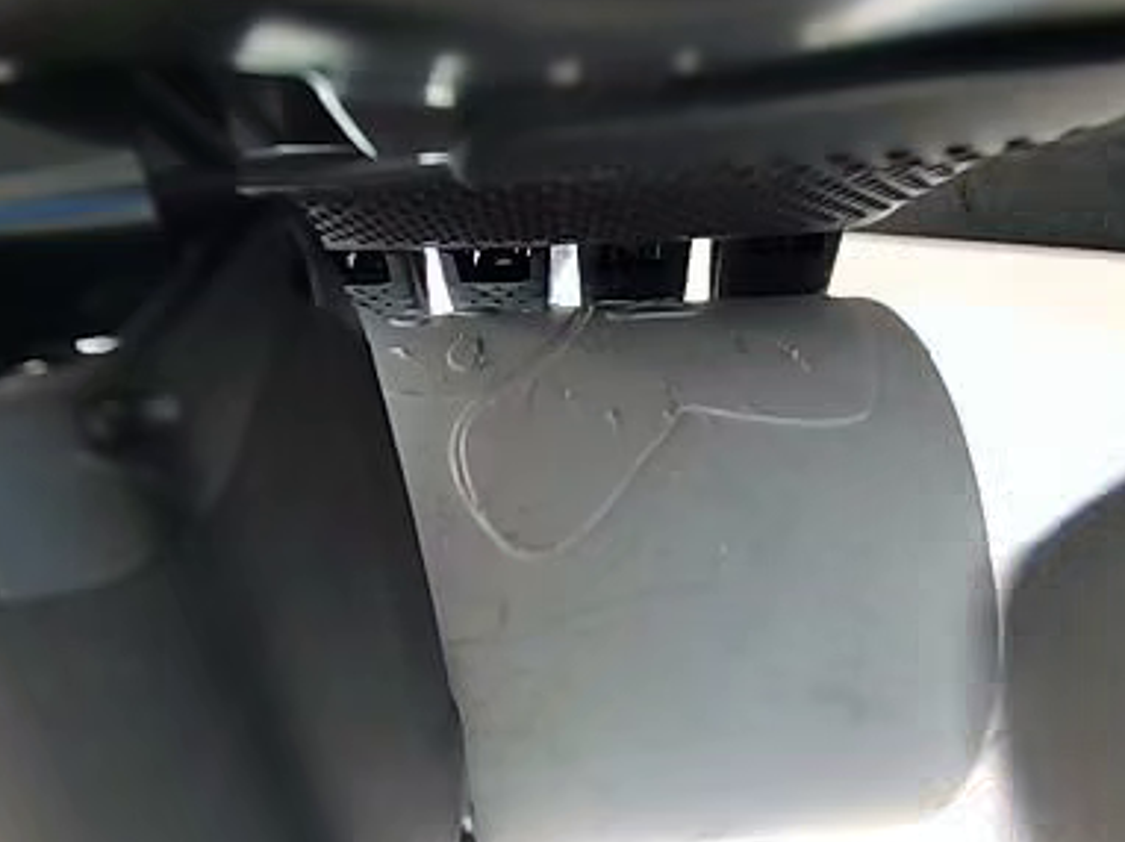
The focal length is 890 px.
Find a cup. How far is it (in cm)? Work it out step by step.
Location: (690, 587)
Endpoints: (664, 312), (729, 838)
Apparent span = √((729 − 664)² + (838 − 312)²) = 530 px
Real span ≈ 5.4 cm
Depth = focal length × real span ÷ apparent span = 890 × 5.4 ÷ 530 = 9.1 cm
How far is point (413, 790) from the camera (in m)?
0.068
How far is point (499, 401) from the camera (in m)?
0.089
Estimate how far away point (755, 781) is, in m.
0.087
